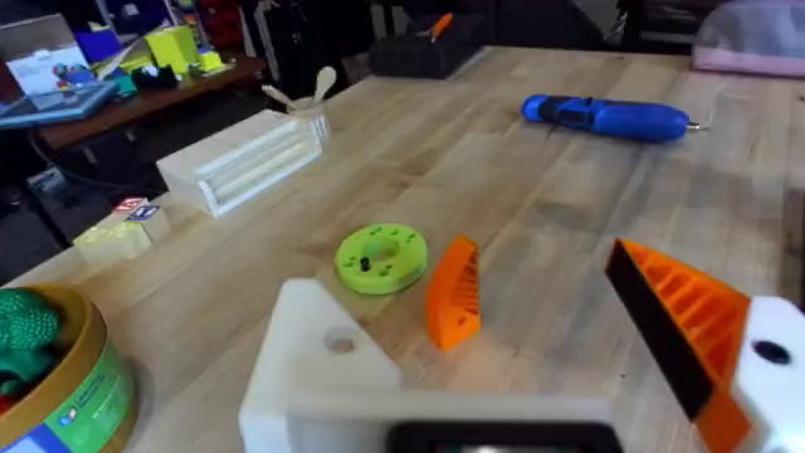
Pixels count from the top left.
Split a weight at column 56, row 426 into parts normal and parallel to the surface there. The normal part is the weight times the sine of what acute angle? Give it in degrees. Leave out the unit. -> 2
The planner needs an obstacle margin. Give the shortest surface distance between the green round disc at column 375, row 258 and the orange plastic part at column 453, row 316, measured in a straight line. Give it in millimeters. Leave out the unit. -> 60
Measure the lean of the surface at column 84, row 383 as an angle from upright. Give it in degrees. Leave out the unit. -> 4
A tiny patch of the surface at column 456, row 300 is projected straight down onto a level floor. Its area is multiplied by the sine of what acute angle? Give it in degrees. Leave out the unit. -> 1
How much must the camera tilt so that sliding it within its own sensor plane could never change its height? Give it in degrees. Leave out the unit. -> 54
